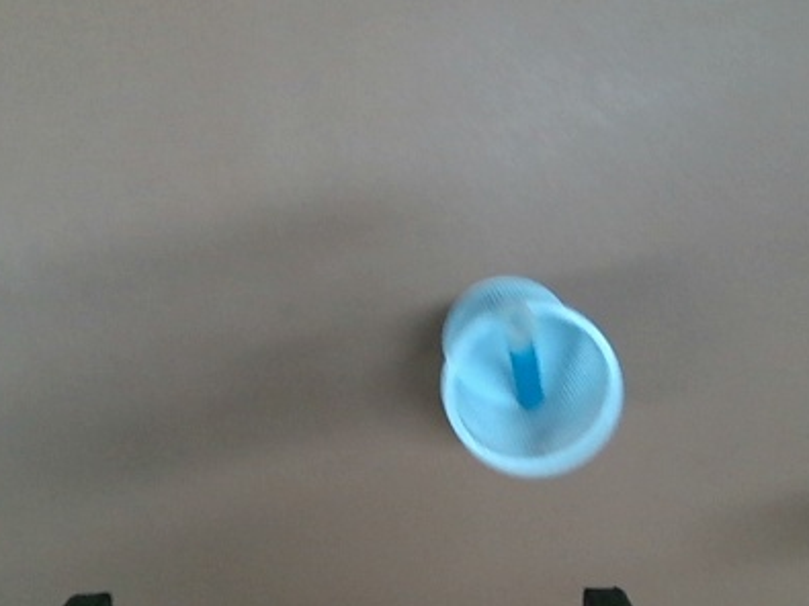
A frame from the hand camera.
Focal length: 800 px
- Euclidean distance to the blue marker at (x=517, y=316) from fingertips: 253 mm
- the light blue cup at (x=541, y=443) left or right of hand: Right
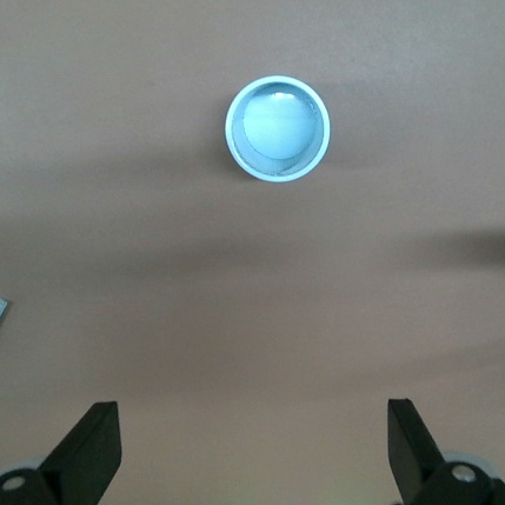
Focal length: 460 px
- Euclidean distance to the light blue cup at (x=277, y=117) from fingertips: 366 mm
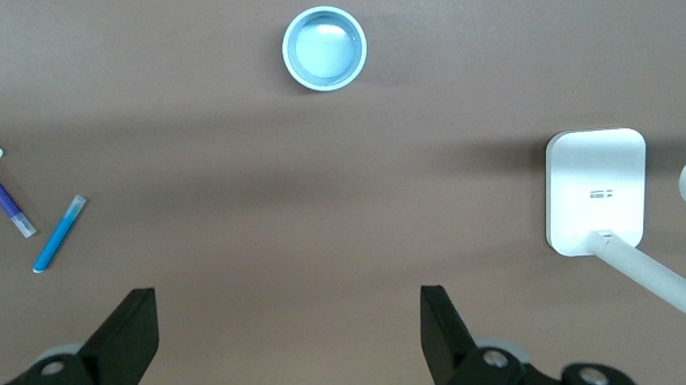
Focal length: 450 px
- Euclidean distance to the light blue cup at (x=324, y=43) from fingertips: 439 mm
